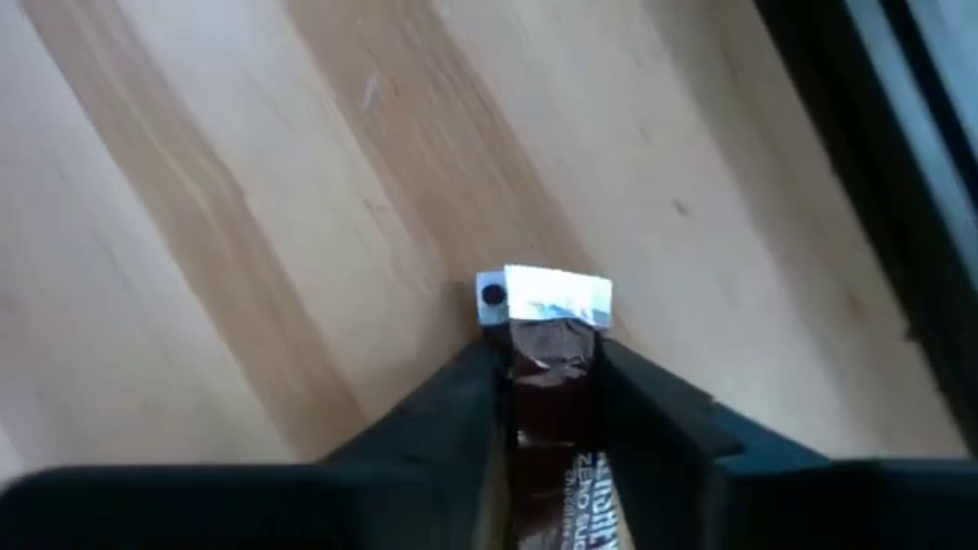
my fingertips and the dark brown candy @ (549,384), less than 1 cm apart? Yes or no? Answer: No
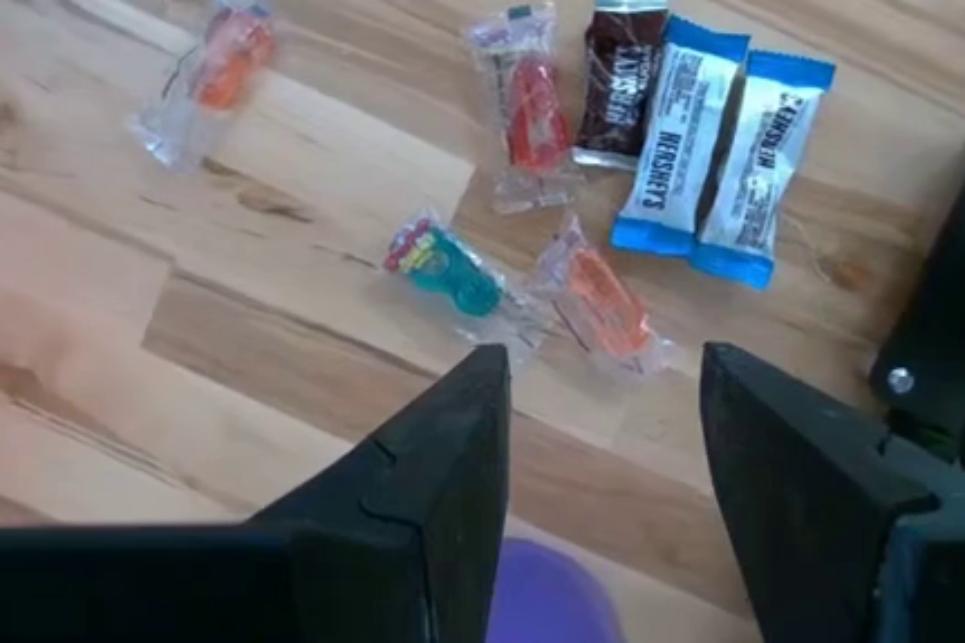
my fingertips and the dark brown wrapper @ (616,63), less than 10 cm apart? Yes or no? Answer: No
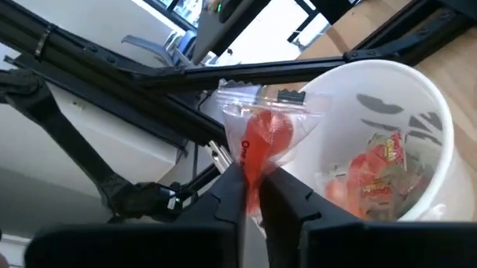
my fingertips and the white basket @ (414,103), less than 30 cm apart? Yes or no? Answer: Yes
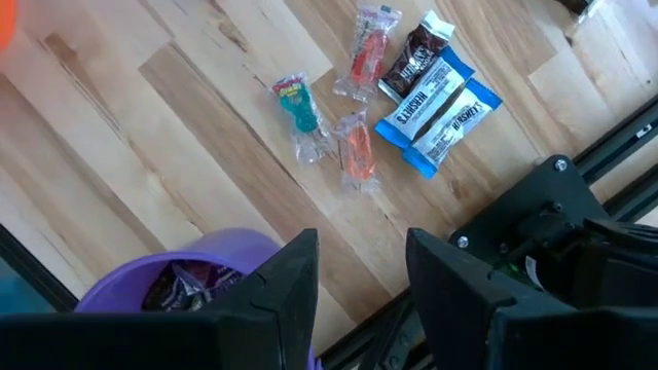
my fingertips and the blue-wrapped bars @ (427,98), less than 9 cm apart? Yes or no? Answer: No
